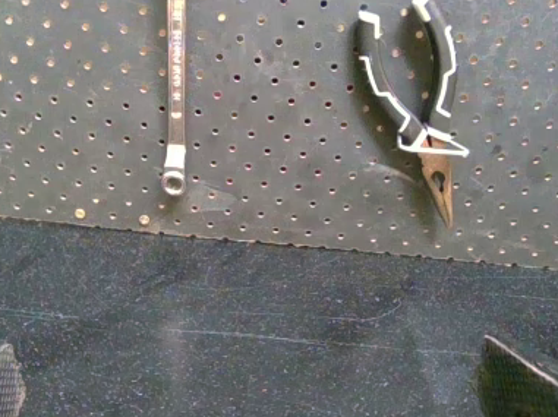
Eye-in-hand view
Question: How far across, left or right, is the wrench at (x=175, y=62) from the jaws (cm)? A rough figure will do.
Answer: I'd say 6 centimeters to the left.

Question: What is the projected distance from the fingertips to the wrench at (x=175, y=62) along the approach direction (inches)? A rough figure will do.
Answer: Approx. 10 inches.

